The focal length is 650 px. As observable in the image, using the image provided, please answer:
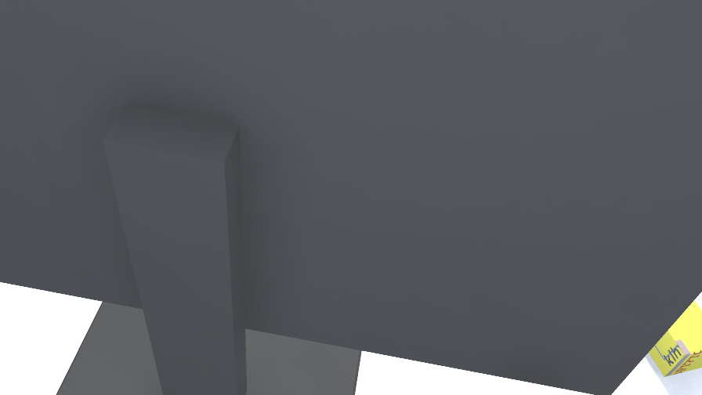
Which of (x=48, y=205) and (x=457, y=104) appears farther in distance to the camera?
(x=48, y=205)

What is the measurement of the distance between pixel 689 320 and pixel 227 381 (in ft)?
1.28

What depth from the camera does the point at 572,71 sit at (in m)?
0.26

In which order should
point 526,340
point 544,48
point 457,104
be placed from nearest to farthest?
point 544,48 → point 457,104 → point 526,340

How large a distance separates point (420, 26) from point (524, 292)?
17.7cm

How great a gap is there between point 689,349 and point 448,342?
0.25 meters

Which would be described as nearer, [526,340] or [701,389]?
[526,340]

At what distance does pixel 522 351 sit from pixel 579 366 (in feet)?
0.12

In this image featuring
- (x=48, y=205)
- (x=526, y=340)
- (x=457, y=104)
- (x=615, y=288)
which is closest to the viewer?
(x=457, y=104)

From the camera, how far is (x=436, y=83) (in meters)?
0.27

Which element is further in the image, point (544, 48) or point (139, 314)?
point (139, 314)

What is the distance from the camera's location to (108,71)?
293mm

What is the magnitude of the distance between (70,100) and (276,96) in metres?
0.10

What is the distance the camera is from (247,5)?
25.7cm

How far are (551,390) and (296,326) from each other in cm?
24.3

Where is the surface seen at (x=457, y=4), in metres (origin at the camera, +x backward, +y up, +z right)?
(-0.243, 0.072, 0.040)

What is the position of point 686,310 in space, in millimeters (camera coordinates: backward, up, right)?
(-560, -98, 289)

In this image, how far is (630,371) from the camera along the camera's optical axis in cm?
40.3

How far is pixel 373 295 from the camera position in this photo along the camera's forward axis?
0.39 metres

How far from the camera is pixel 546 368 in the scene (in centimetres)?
41.6

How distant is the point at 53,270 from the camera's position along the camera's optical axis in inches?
16.54

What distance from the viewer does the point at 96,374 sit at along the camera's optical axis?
1.628 feet

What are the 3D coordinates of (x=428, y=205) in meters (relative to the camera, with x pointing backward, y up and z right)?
(-0.324, -0.004, 0.039)
